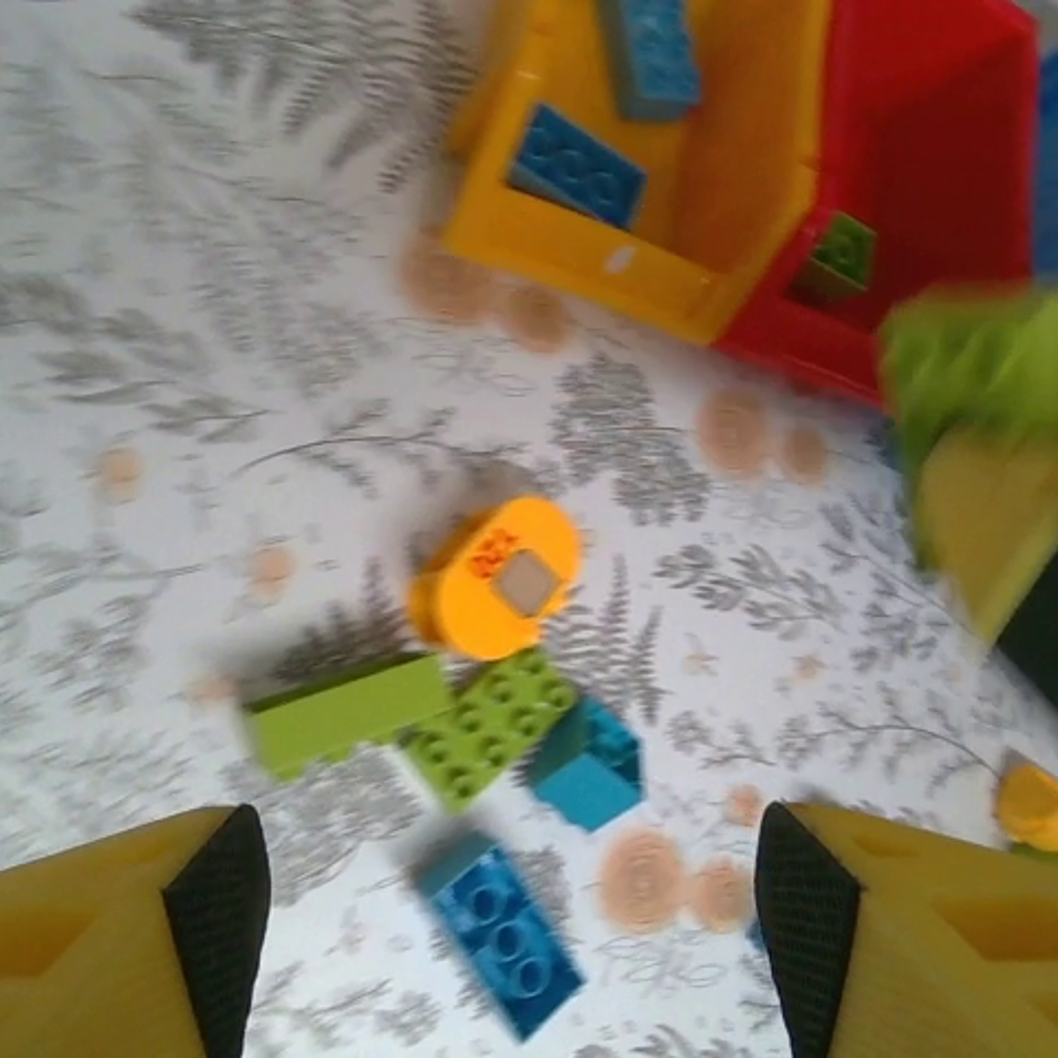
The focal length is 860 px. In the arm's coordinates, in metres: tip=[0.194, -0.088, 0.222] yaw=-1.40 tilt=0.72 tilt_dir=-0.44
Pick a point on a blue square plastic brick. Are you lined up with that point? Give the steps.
Blue square plastic brick: pixel (492, 915)
Going straight down, the gripper lands at: (223, 708)
Gap right in the image ≈ 0.087 m
Gap up in the image ≈ -0.074 m
Image right, in the arm's axes = (cos(yaw), sin(yaw)) = (cos(-1.40), sin(-1.40)) = (0.170, -0.985)
Image up, in the arm's axes = (-sin(yaw), cos(yaw)) = (0.985, 0.170)
Move = gap right × image right + gap up × image up = 0.087 × (0.170, -0.985) + (-0.074) × (0.985, 0.170) = (-0.058, -0.098) m
New position = tip + move = (0.194, -0.088) + (-0.058, -0.098) = (0.136, -0.186) m
Distance to move = √((-0.058)² + (-0.098)²) = 0.114 m
Lined up (within 0.02 m)? 0.114 ≥ 0.02, so no
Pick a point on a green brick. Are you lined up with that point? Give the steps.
Green brick: pixel (516, 699)
Going straight down, the gripper lands at: (223, 708)
Gap right in the image ≈ 0.101 m
Gap up in the image ≈ -0.001 m
Image right, in the arm's axes = (cos(yaw), sin(yaw)) = (cos(-1.40), sin(-1.40)) = (0.170, -0.985)
Image up, in the arm's axes = (-sin(yaw), cos(yaw)) = (0.985, 0.170)
Move = gap right × image right + gap up × image up = 0.101 × (0.170, -0.985) + (-0.001) × (0.985, 0.170) = (0.016, -0.100) m
New position = tip + move = (0.194, -0.088) + (0.016, -0.100) = (0.210, -0.188) m
Distance to move = √(0.016² + (-0.100)²) = 0.101 m
Lined up (within 0.02 m)? 0.101 ≥ 0.02, so no
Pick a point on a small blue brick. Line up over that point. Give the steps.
Small blue brick: pixel (644, 49)
Going straight down, the gripper lands at: (223, 708)
Gap right in the image ≈ 0.160 m
Gap up in the image ≈ 0.265 m
Image right, in the arm's axes = (cos(yaw), sin(yaw)) = (cos(-1.40), sin(-1.40)) = (0.170, -0.985)
Image up, in the arm's axes = (-sin(yaw), cos(yaw)) = (0.985, 0.170)
Move = gap right × image right + gap up × image up = 0.160 × (0.170, -0.985) + 0.265 × (0.985, 0.170) = (0.288, -0.113) m
New position = tip + move = (0.194, -0.088) + (0.288, -0.113) = (0.482, -0.201) m
Distance to move = √(0.288² + (-0.113)²) = 0.309 m
Lined up before moving (within 0.02 m)? 0.309 ≥ 0.02, so no
